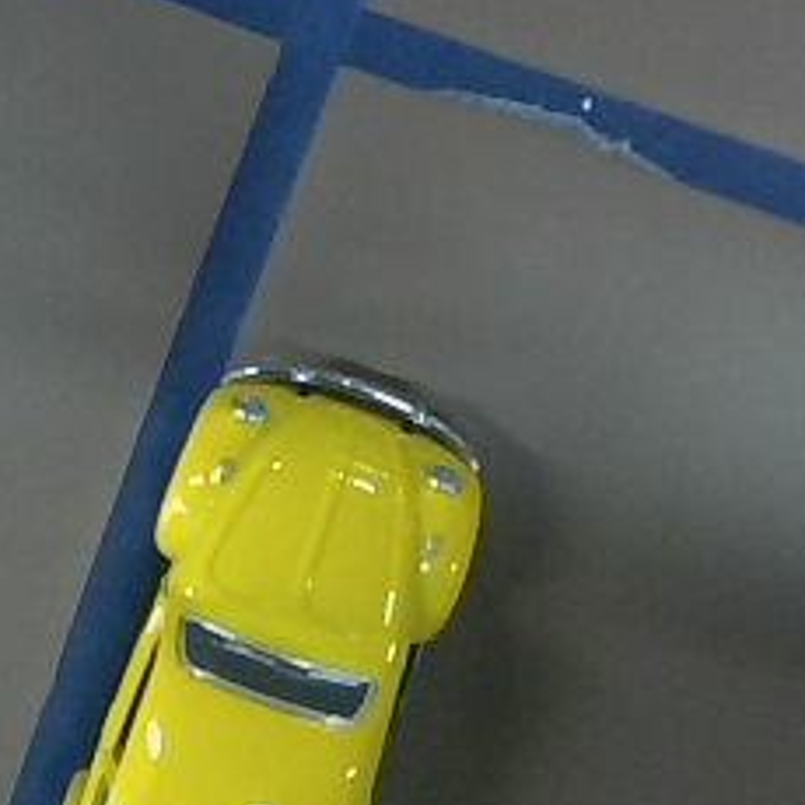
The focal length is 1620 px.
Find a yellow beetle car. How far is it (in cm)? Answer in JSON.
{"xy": [320, 516], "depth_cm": 23.2}
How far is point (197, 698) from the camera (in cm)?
22.9
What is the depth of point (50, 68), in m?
0.255
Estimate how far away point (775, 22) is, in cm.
24.9
